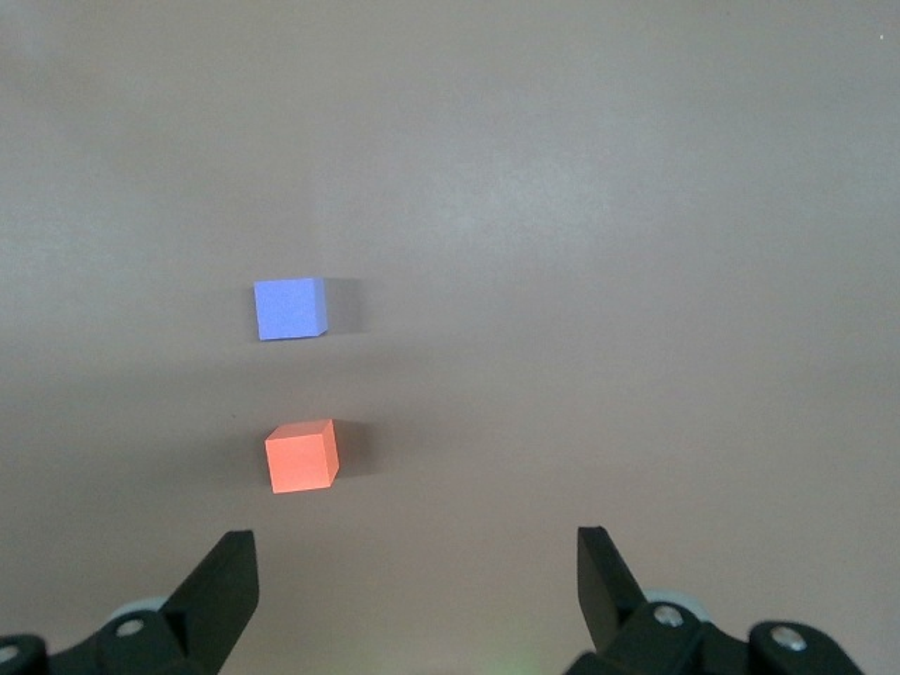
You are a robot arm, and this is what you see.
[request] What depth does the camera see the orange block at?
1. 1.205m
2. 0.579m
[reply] 2
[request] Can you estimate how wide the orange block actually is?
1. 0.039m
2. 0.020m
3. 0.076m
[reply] 3
